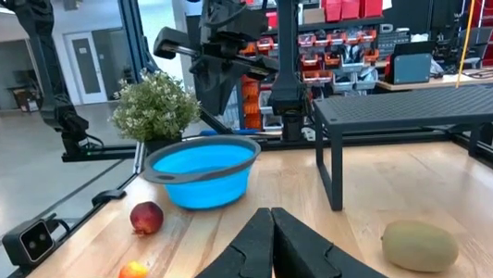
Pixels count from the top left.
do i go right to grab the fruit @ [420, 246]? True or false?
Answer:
true
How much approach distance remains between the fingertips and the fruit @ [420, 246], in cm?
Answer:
16 cm
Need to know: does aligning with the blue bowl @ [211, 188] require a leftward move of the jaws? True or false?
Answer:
true
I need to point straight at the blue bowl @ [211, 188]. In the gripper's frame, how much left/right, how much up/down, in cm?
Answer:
left 5 cm and down 13 cm
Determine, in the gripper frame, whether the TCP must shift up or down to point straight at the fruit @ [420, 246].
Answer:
down
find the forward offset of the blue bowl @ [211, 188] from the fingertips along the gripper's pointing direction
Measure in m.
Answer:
0.32 m
